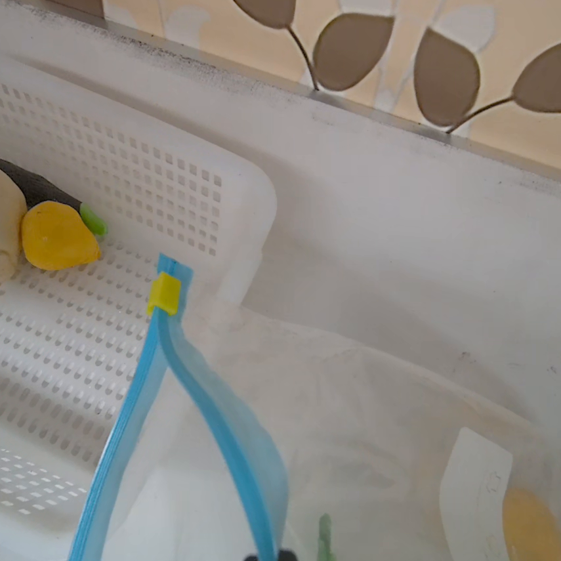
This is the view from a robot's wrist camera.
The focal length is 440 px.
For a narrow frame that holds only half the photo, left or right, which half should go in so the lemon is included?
left
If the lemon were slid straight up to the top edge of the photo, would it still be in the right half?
no
